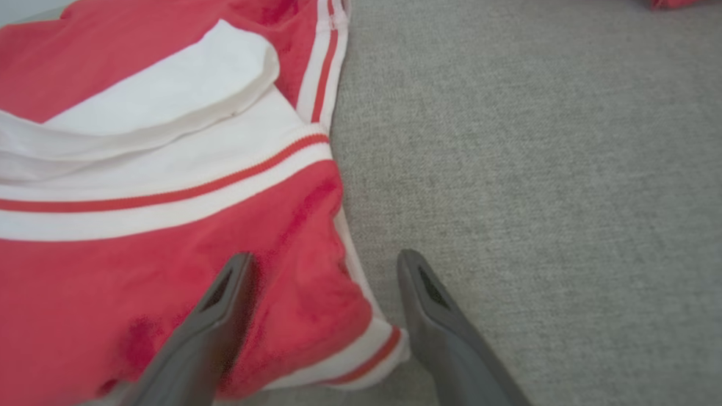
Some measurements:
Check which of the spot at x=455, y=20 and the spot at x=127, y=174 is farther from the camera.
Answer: The spot at x=455, y=20
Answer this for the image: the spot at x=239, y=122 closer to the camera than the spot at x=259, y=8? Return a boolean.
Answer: True
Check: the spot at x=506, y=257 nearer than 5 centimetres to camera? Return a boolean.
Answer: False
